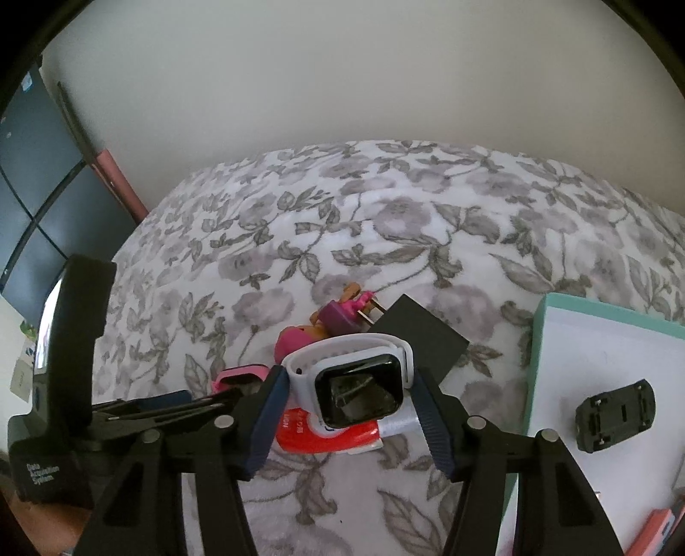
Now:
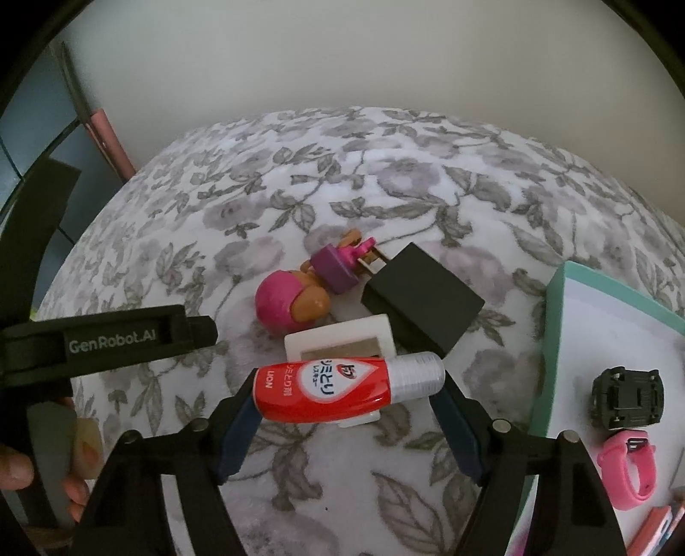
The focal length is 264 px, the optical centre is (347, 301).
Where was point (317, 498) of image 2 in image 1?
[333, 513]
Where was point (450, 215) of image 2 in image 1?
[441, 255]
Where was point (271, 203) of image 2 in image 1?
[279, 254]
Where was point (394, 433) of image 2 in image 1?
[394, 458]
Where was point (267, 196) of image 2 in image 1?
[275, 247]
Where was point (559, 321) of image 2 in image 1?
[538, 354]
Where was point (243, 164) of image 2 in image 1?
[250, 210]
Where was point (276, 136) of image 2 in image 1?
[278, 179]
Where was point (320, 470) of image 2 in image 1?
[334, 490]
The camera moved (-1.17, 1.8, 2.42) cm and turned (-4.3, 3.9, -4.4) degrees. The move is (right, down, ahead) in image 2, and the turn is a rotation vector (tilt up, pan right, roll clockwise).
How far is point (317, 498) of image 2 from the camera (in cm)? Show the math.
Same point in image 1: (333, 513)
Lens distortion: too large to triangulate
Depth ≈ 10.6 cm
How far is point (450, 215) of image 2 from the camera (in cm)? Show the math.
Same point in image 1: (441, 255)
Lens distortion: too large to triangulate
Depth ≈ 18.3 cm
